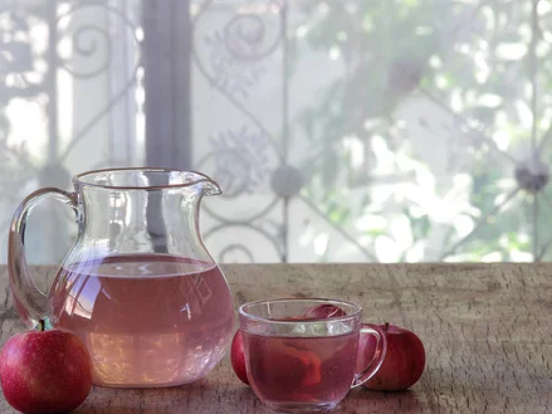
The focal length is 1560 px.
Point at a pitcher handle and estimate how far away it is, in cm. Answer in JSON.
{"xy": [19, 264], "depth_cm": 130.3}
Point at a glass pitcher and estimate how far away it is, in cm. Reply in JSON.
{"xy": [133, 277], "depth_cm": 125.2}
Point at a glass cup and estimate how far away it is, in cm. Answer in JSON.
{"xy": [304, 351], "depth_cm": 120.1}
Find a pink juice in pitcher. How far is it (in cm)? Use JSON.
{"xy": [146, 317], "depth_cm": 123.4}
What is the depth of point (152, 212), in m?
1.28
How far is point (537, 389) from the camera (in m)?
1.26
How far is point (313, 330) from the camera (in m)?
1.20
